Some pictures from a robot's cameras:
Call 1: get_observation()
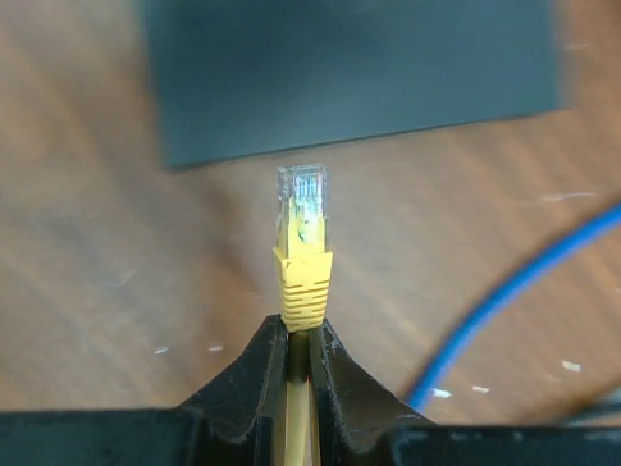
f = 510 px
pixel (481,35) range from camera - 19.4 cm
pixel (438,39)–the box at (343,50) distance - 3.7 cm
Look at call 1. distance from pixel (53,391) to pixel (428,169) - 18.1 cm
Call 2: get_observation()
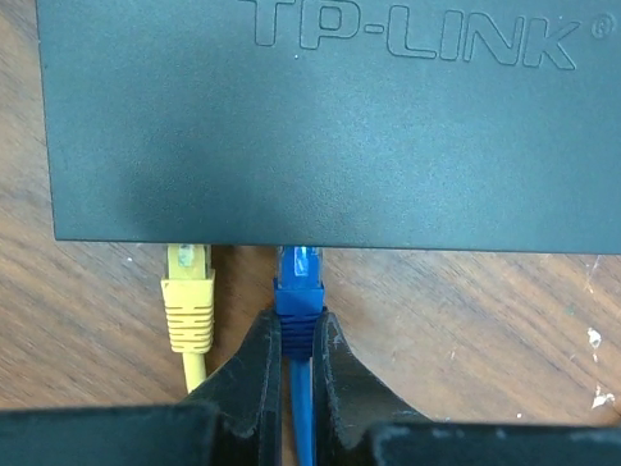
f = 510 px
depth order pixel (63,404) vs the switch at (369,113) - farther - Pixel (63,404)
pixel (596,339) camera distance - 16.6 cm
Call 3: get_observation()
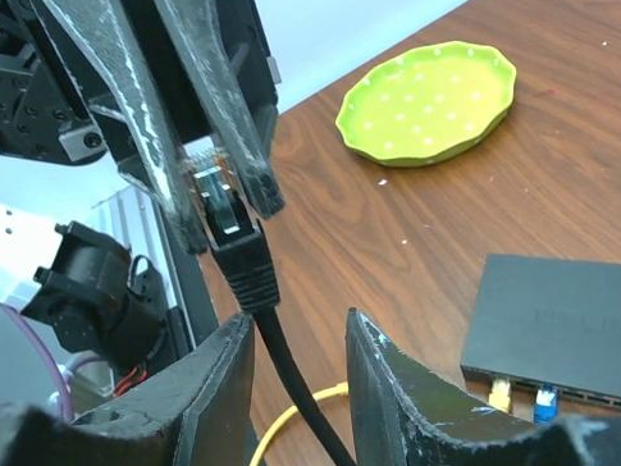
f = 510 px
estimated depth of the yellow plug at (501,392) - 33.6 cm
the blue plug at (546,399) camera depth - 32.0 cm
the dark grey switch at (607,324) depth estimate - 33.0 cm
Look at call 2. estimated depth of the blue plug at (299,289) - 13.0 cm
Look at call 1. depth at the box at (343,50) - 18.5 cm
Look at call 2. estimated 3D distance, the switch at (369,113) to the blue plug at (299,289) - 4.8 cm
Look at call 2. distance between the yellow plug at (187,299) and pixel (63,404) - 5.9 cm
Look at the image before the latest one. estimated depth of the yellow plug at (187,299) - 12.9 cm
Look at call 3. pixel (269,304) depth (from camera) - 12.9 cm
